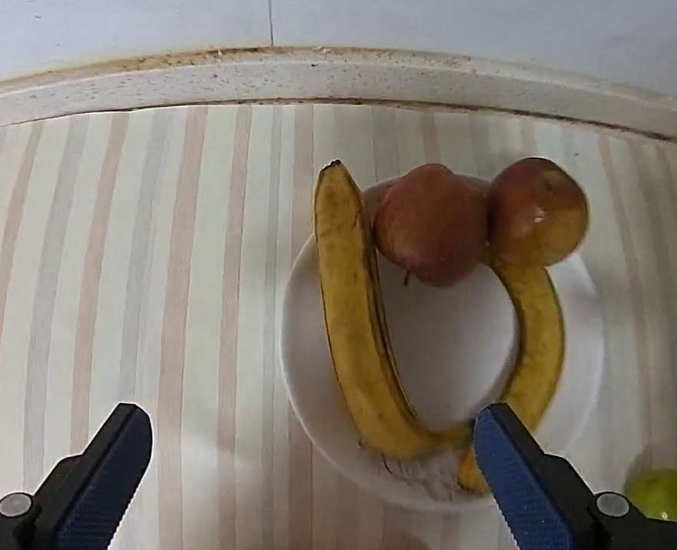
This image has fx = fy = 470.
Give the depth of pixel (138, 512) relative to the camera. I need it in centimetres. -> about 23.4 centimetres
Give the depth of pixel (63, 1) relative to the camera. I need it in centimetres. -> about 21.4 centimetres
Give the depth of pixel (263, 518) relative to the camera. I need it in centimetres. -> about 24.1 centimetres
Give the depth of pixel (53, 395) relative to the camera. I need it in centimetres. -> about 24.8 centimetres
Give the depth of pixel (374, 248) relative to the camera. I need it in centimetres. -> about 24.6 centimetres
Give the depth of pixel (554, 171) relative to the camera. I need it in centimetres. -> about 22.9 centimetres
